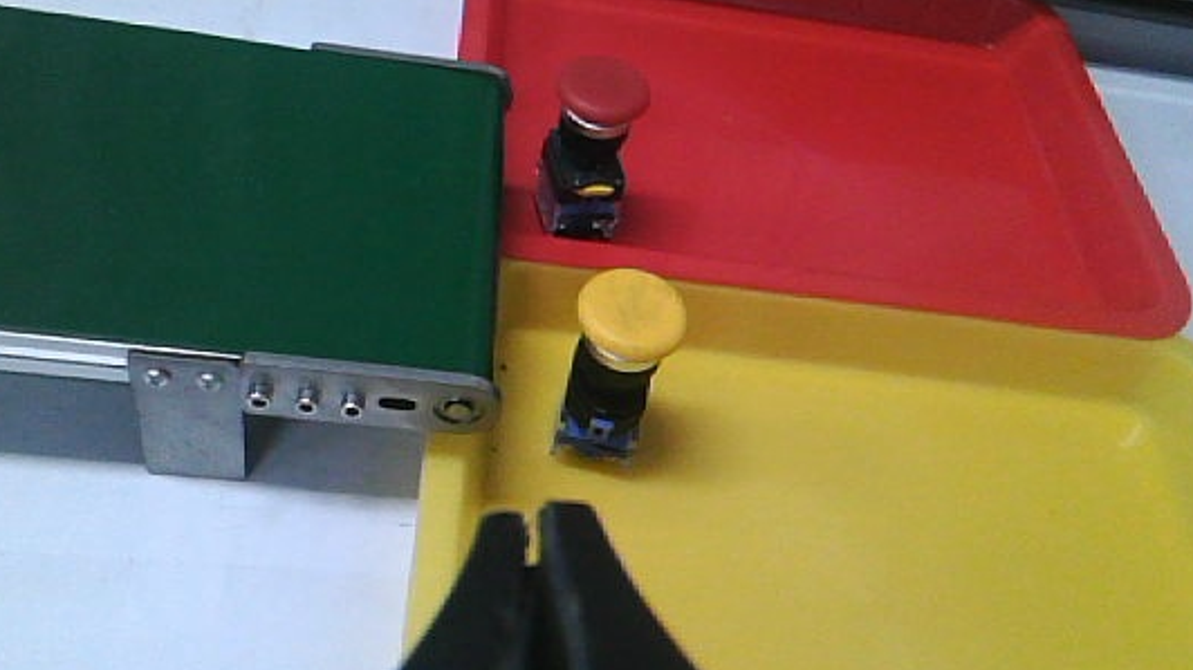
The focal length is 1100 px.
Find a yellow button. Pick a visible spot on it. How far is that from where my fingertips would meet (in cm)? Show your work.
Where the fingertips would meet: at (564, 597), depth: about 11.7 cm
Yellow button: at (629, 310), depth: about 36.4 cm
Ahead = object depth - fingertip depth = 36.4 - 11.7 = 24.7 cm
Right of the fingertips: about 2.8 cm
Down from the fingertips: about -2.7 cm
Distance = sqrt(ahead^2 + right^2 + down^2) = sqrt(24.7^2 + 2.8^2 + (-2.7)^2) = 25.0 cm
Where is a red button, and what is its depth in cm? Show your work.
Location: (604, 90)
Opposite edges: (559, 91), (649, 91)
Size in pixels = 649 - 559 = 90 px
Actual size: about 3.6 cm
Distance = focal length * actual size / size in pixels = 1100 * 3.6 / 90 = 44.0 cm
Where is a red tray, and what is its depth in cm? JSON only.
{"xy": [864, 131], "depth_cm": 56.6}
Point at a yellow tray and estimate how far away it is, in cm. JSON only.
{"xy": [949, 545], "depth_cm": 41.4}
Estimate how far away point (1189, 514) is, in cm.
43.4
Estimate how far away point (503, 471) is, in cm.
40.6
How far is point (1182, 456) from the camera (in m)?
0.445
